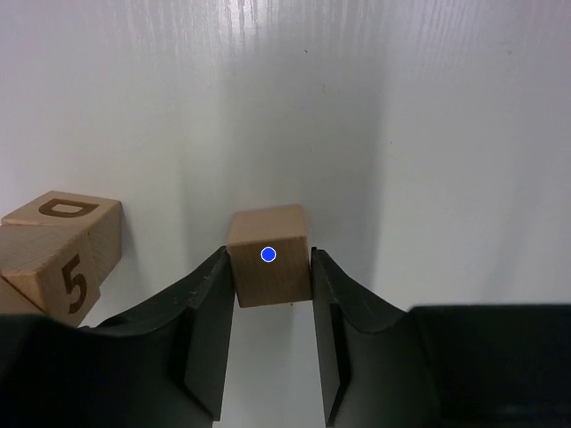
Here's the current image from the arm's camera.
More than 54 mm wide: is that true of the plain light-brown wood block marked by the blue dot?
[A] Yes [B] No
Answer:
[B] No
